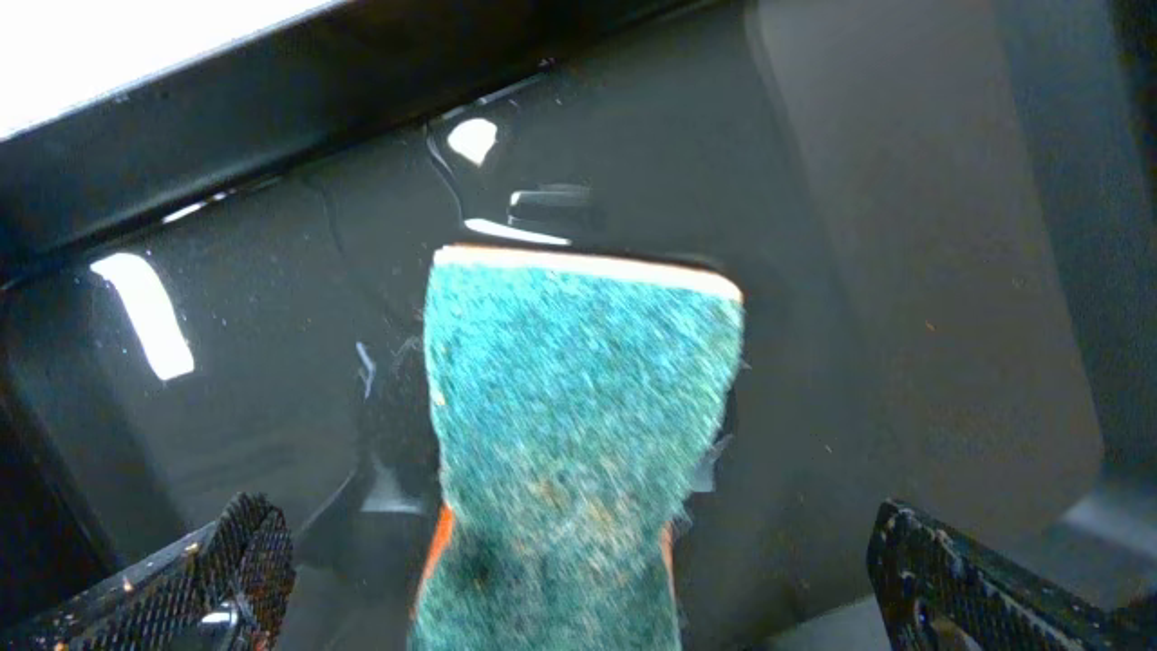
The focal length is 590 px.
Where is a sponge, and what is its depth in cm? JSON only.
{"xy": [584, 344], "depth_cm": 10.1}
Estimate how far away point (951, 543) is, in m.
0.076
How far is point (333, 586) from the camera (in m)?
0.138
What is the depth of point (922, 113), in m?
0.133
